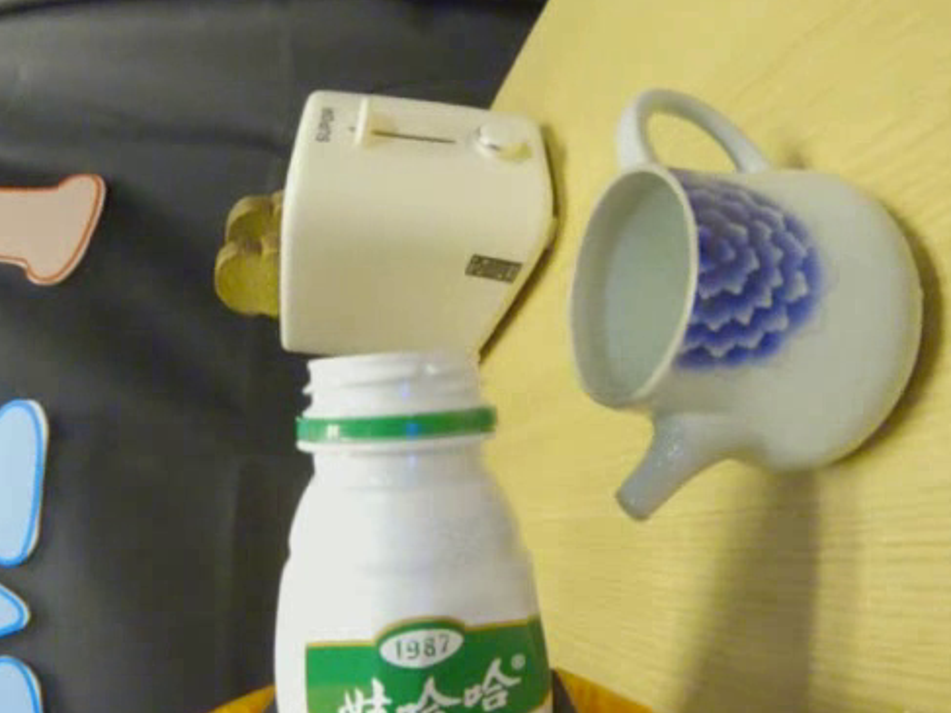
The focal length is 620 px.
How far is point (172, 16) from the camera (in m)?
0.563
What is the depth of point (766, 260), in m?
0.100
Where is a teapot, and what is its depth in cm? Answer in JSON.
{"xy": [774, 333], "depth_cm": 10.3}
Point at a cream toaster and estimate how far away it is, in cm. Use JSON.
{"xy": [411, 225], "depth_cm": 34.9}
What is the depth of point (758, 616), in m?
0.152
